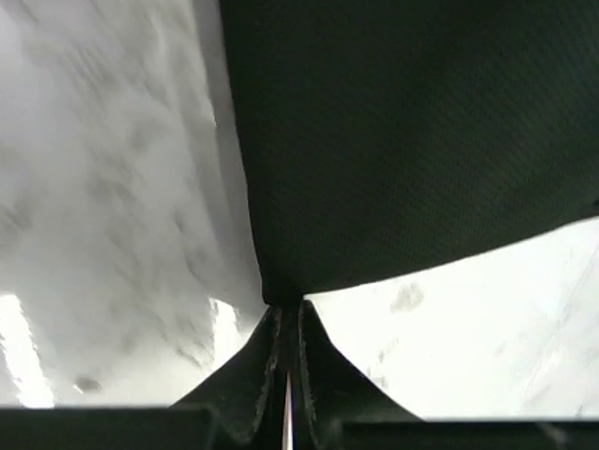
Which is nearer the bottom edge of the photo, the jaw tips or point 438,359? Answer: point 438,359
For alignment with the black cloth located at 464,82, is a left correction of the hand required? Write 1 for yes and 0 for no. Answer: 0
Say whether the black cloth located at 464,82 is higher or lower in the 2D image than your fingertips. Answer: higher
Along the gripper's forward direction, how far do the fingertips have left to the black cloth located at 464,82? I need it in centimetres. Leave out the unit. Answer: 3.2
